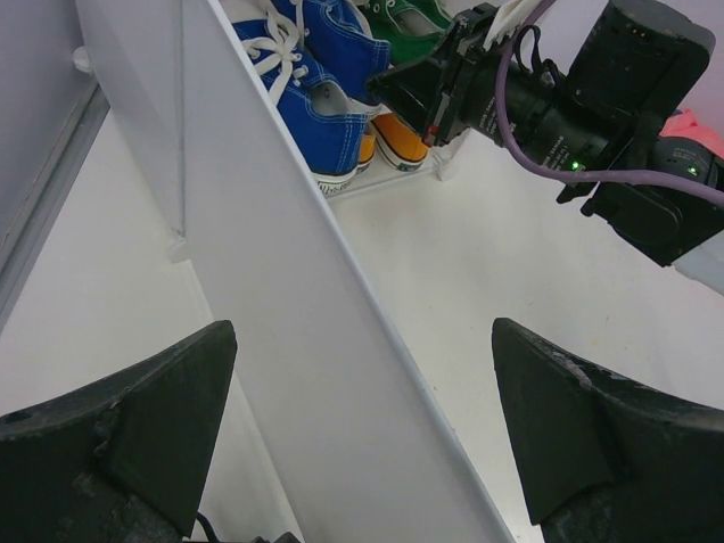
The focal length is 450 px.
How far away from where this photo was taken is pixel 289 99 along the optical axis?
38.4 centimetres

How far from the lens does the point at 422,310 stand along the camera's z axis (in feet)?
1.844

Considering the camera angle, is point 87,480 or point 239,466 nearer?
point 87,480

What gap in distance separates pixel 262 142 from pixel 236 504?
0.333 m

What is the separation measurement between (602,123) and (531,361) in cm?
25.6

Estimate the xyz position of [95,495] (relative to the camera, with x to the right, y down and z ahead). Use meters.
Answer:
(-0.046, 0.039, 0.077)

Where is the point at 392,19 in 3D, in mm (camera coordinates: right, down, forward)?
(34, -286, 500)

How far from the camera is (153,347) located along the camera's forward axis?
0.438m

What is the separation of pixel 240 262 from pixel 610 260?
2.136 ft

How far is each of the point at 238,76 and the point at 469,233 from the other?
484 millimetres

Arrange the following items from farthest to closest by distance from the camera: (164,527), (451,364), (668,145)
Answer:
1. (451,364)
2. (668,145)
3. (164,527)

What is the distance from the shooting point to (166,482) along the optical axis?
102 mm

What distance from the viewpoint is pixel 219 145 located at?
281 mm

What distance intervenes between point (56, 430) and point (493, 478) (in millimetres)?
508

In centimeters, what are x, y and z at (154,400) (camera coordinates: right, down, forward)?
(-4.6, 2.8, 9.7)

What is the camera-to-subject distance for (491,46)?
309 mm

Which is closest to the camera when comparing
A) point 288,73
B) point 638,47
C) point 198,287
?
point 638,47

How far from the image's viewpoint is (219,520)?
0.388m

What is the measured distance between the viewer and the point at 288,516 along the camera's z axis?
0.406 metres

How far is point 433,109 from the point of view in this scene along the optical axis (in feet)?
1.150

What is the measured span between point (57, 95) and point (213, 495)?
1.610 feet

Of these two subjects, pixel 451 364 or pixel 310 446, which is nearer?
pixel 310 446
